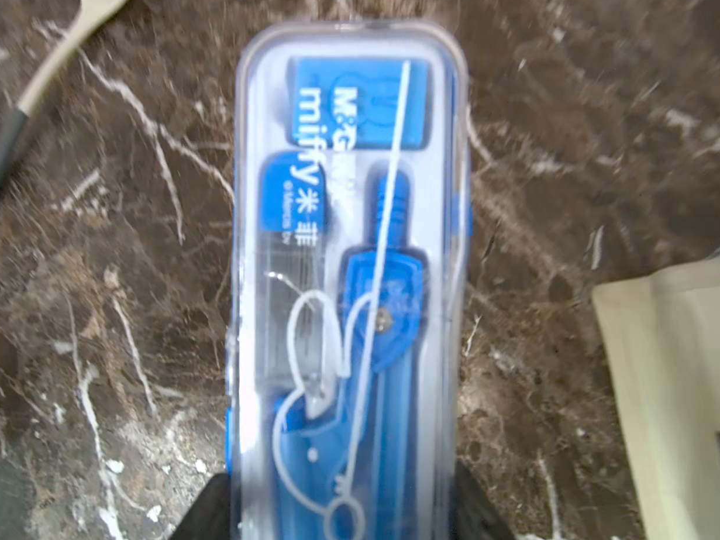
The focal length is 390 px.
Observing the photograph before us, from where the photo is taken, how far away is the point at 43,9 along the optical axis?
1.042 feet

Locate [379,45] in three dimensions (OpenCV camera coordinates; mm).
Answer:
(4, -44, 82)

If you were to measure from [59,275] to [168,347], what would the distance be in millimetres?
101

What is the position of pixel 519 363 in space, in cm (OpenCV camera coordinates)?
(9.7, 5.3, 24.7)

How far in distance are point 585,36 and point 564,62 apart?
0.080ft

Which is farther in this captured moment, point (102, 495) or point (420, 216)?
point (102, 495)

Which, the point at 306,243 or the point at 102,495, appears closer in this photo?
the point at 306,243

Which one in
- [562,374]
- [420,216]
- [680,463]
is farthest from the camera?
[562,374]

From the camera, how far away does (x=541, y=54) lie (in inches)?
11.19

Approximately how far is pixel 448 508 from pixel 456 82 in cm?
8.1

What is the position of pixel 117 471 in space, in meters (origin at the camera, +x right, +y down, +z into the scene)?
(-0.160, 0.123, 0.249)

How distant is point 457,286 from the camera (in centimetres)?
8.2

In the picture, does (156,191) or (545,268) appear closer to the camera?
(545,268)

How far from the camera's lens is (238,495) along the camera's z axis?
81 mm

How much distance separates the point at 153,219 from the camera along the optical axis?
278 millimetres

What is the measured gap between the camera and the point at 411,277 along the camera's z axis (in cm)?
8.0

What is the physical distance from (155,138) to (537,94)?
280 millimetres

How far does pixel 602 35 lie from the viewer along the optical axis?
284 millimetres

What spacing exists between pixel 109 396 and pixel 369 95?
0.893 ft

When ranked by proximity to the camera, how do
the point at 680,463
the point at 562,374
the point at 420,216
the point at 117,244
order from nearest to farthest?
the point at 420,216
the point at 680,463
the point at 562,374
the point at 117,244

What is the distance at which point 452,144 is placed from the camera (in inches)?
3.21

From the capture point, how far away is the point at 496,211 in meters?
0.266

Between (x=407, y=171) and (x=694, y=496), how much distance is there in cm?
21.4
